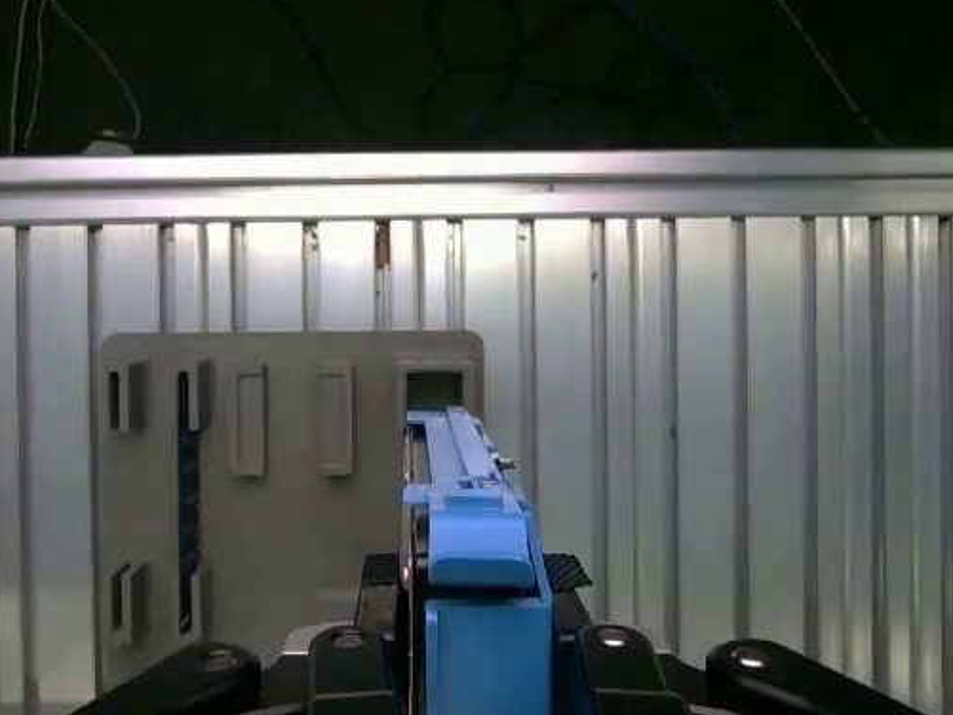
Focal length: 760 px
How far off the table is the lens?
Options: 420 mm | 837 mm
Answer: 420 mm
